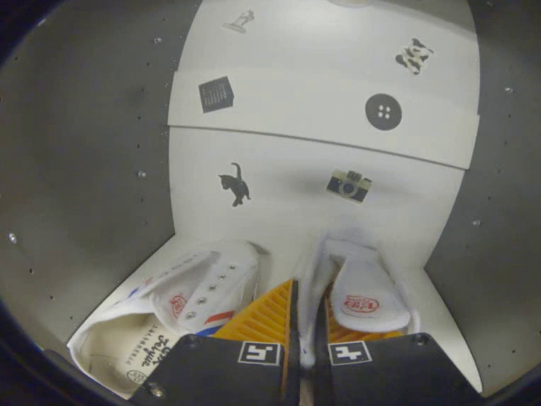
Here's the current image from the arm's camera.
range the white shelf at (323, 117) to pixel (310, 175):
0.07 metres
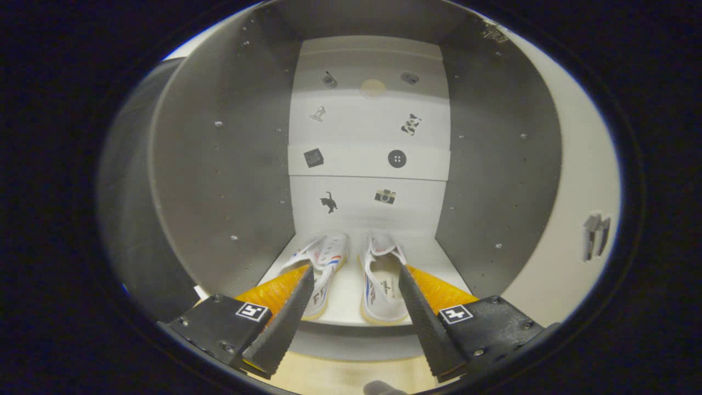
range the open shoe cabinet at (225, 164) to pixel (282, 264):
0.22 metres
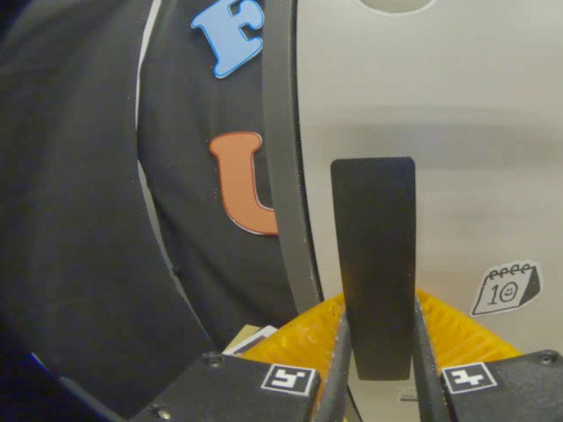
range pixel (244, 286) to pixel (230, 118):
0.52 metres
